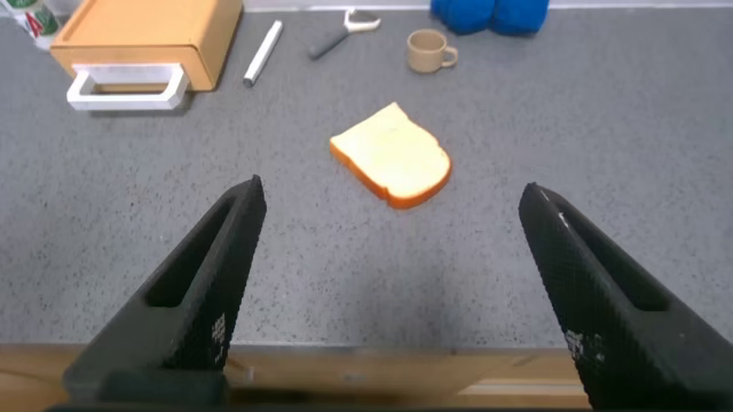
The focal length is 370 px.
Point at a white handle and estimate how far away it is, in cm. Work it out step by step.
Location: (166, 72)
Edge pixels: (70, 87), (187, 86)
Size in the image = √((187 - 70)² + (87 - 86)²) = 117 px
Actual size ≈ 15.3 cm
Distance from the camera = focal length · actual size / size in the image = 370 · 15.3 / 117 = 48.4 cm
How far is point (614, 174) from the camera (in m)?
0.44
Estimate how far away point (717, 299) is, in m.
0.36
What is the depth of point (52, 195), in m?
0.45
